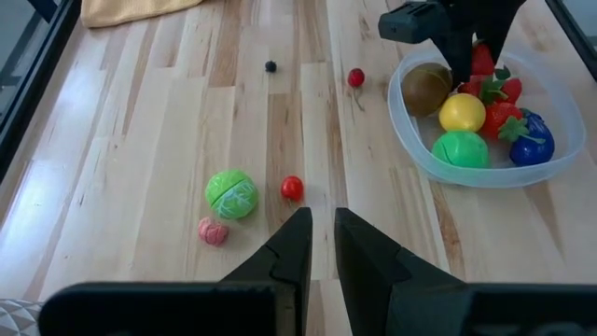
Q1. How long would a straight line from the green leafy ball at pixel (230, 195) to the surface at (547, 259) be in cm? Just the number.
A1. 29.2

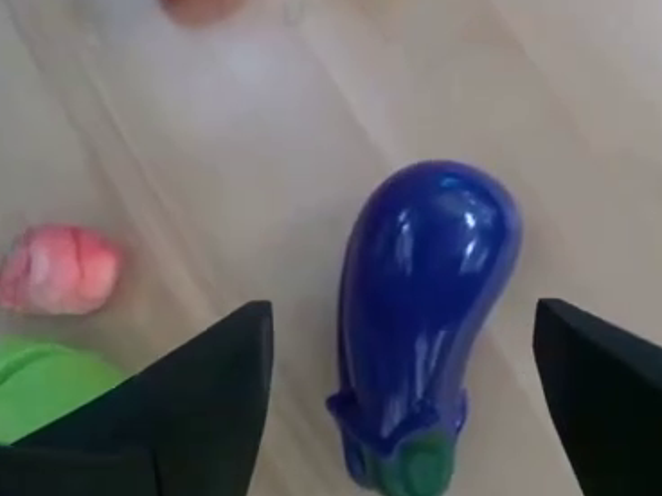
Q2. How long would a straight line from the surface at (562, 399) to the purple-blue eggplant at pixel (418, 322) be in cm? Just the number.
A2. 3.1

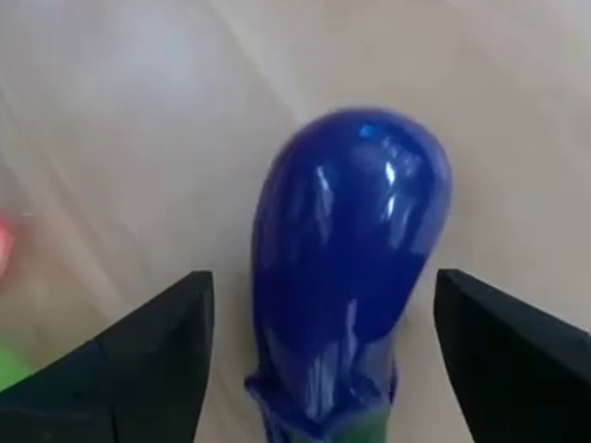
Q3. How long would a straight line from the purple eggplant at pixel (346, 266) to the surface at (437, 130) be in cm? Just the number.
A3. 4.5

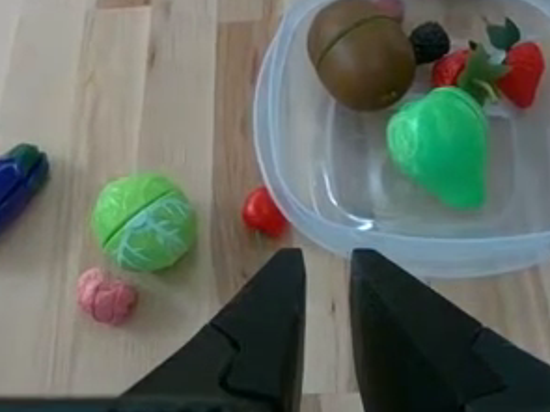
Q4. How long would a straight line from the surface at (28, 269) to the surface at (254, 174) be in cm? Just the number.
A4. 13.1

